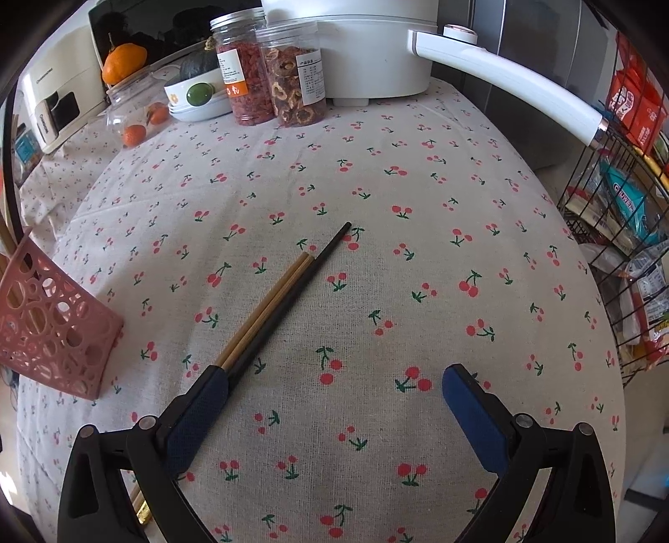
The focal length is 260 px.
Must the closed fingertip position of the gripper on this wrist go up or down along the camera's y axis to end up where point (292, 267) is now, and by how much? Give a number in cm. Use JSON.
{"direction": "up", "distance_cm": 5.2}

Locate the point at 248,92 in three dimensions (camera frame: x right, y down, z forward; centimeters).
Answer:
(-9.4, -21.6, 20.0)

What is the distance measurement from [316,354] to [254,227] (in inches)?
3.78

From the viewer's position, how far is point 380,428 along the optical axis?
0.102 meters

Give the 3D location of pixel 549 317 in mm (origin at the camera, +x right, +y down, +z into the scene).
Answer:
(130, 14, 117)

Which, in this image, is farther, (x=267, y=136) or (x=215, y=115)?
(x=215, y=115)

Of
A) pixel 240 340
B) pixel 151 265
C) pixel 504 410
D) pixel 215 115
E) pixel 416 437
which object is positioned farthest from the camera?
pixel 215 115

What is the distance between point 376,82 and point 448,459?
332mm

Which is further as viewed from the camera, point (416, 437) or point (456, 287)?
point (456, 287)

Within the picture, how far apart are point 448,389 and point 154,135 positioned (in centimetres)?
47.4

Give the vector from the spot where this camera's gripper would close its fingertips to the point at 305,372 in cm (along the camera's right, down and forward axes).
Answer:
(-1.6, 0.0, -1.2)

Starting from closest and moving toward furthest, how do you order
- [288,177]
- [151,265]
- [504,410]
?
[504,410] < [151,265] < [288,177]

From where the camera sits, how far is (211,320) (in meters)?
0.131

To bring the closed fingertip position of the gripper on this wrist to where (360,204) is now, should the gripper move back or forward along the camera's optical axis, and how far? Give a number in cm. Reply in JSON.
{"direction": "forward", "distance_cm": 3.8}

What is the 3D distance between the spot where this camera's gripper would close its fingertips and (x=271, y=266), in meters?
0.068

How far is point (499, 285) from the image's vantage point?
13.1 cm

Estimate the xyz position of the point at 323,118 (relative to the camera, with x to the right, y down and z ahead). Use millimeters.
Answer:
(-14, -190, 232)

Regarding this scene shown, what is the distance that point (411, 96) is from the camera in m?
0.259

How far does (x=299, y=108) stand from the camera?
20.9 centimetres

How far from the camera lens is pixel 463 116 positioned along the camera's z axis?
23.5cm

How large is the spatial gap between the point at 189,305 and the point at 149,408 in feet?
0.221

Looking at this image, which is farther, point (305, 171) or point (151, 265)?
point (305, 171)

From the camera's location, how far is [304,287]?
13.9 centimetres

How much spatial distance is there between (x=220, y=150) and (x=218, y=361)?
216mm

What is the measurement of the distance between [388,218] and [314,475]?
0.152 metres

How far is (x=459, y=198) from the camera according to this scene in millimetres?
167

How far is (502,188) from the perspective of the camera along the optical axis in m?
0.172
